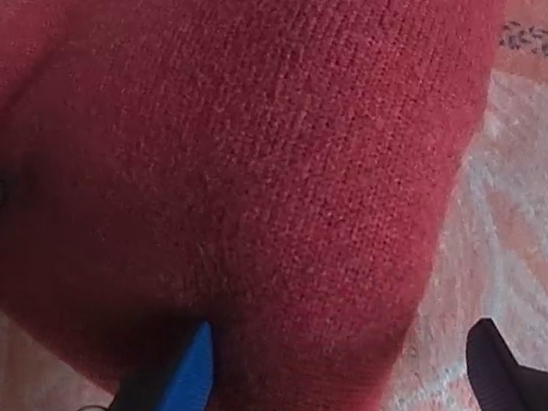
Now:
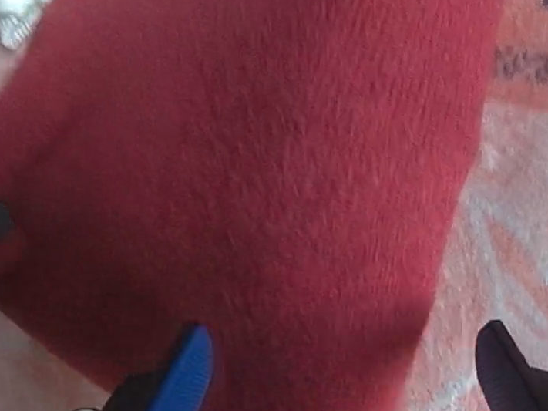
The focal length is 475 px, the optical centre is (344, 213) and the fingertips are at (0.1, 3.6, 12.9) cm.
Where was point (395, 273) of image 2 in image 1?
[394, 228]
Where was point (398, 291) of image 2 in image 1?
[395, 250]
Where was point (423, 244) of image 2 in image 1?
[426, 199]
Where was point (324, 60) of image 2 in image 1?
out of view
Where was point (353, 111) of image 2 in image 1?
[359, 44]
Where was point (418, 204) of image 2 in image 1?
[422, 152]
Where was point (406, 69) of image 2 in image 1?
[417, 11]
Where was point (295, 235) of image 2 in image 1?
[283, 173]
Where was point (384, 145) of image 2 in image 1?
[391, 84]
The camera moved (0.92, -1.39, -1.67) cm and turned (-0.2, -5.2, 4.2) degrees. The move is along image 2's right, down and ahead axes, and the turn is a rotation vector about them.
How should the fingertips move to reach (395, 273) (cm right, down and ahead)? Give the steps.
Match in image 1: (394, 228)
Lens distortion: small
Corrected for the turn = (394, 228) rotated by (0.2, 5.2, -4.2) degrees = (439, 221)
Disparity in y = 221 − 273 = -52 px
Pixels from centre = 221 − 213 = 8 px
Depth = (focal length × move down − pixels from centre × move ahead) / disparity = (475 × (-1.39) − 8 × (-1.67)) / (-52) = (-660.25 − (-13.36)) / (-52) = -646.89 / (-52) = 12.4 cm
Right of the camera = (x − centre x) × depth / focal length = (395 − 344) × 12.4 / 475 = 1.3 cm
Down from the camera = (y − centre y) × depth / focal length = (273 − 213) × 12.4 / 475 = 1.6 cm
Offset = (right, down, depth) − fingertips = (1.3, 1.6, 12.4) − (0.1, 3.6, 12.9) = (1.2, -2.0, -0.5) cm
Is that point where the fingertips would close? no
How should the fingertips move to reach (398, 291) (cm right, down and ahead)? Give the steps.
Match in image 1: (395, 250)
Lens distortion: small
Corrected for the turn = (395, 250) rotated by (0.2, 5.2, -4.2) degrees = (442, 243)
Disparity in y = 243 − 291 = -48 px
Pixels from centre = 243 − 213 = 30 px
Depth = (focal length × move down − pixels from centre × move ahead) / disparity = (475 × (-1.39) − 30 × (-1.67)) / (-48) = (-660.25 − (-50.1)) / (-48) = -610.15 / (-48) = 12.7 cm
Right of the camera = (x − centre x) × depth / focal length = (398 − 344) × 12.7 / 475 = 1.4 cm
Down from the camera = (y − centre y) × depth / focal length = (291 − 213) × 12.7 / 475 = 2.1 cm
Offset = (right, down, depth) − fingertips = (1.4, 2.1, 12.7) − (0.1, 3.6, 12.9) = (1.3, -1.5, -0.2) cm
Is that point where the fingertips would close? maybe
